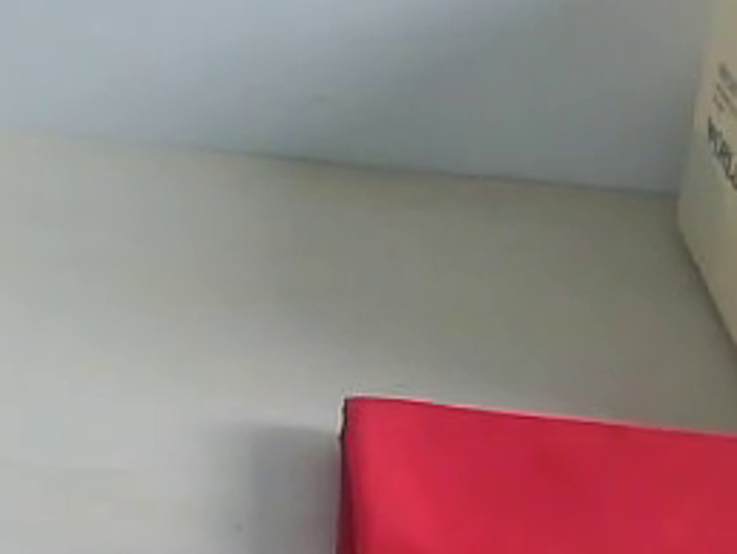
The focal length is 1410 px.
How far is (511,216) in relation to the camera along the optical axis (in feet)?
2.217

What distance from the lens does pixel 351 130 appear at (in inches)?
27.51

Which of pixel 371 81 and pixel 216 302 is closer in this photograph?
pixel 216 302

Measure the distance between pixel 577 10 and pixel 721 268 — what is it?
0.141m

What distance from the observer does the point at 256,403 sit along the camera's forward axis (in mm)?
508

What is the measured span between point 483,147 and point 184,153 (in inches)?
5.72

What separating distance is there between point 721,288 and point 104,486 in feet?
0.926

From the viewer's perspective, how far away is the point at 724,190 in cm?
61.2

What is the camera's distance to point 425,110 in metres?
0.694

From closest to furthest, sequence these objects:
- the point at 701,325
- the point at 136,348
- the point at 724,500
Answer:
the point at 724,500, the point at 136,348, the point at 701,325

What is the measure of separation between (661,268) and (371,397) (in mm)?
194

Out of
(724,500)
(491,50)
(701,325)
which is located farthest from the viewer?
(491,50)

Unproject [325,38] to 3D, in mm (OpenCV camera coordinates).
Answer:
(-21, -113, 676)

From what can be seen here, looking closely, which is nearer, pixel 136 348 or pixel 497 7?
pixel 136 348

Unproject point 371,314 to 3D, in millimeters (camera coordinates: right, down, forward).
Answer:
(1, 15, 578)

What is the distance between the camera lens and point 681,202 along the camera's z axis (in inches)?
27.07

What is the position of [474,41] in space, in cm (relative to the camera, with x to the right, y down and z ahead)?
(4.8, -11.0, 67.6)

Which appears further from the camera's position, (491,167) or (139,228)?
(491,167)

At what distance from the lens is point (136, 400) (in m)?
0.501

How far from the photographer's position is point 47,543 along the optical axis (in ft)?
1.405

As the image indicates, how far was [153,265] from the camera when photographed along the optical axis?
59.4 cm

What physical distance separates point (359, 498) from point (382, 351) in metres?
0.114

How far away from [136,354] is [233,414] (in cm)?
5.2
